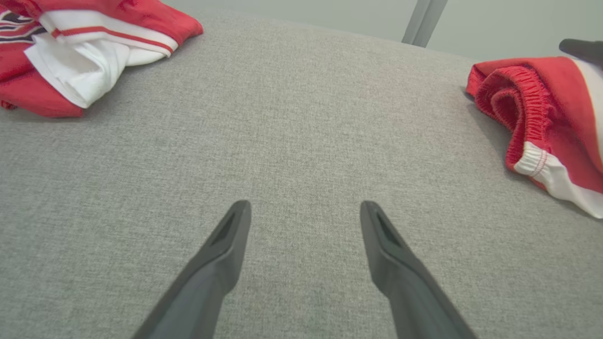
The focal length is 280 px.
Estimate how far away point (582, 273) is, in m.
0.17
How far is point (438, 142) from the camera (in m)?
0.23
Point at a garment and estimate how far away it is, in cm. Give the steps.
Location: (556, 124)
Endpoints: (539, 186), (598, 68)
Size in pixels = sqrt((598 - 539)^2 + (186 - 68)^2) = 132 px
Physical size ≈ 10.3 cm
Depth = focal length * physical size / size in pixels = 280 * 10.3 / 132 = 21.8 cm
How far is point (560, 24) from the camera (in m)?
0.67
